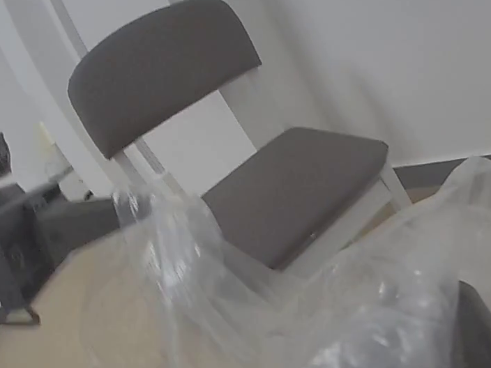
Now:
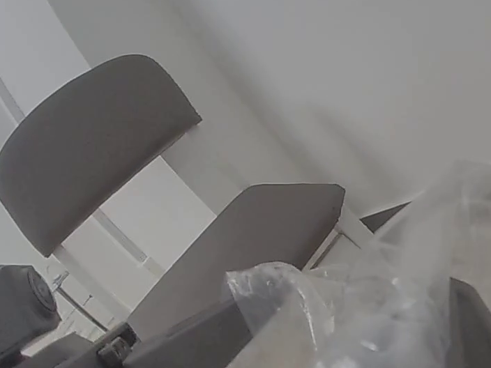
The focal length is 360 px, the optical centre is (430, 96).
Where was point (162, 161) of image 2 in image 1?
[218, 94]
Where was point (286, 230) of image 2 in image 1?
[342, 168]
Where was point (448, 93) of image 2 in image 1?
[468, 84]
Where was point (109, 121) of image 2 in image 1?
[184, 53]
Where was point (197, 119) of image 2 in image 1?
[258, 63]
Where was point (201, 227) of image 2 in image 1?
[242, 158]
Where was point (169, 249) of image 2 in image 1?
[193, 167]
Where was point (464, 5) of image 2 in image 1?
out of view
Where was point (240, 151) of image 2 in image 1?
[280, 95]
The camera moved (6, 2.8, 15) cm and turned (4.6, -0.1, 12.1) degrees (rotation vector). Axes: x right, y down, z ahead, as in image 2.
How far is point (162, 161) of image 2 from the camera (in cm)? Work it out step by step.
Same point in image 1: (218, 94)
Lens distortion: too large to triangulate
Depth by eye ≈ 63.1 cm
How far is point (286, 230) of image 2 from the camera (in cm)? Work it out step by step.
Same point in image 1: (342, 168)
Lens distortion: too large to triangulate
Depth by eye ≈ 37.6 cm
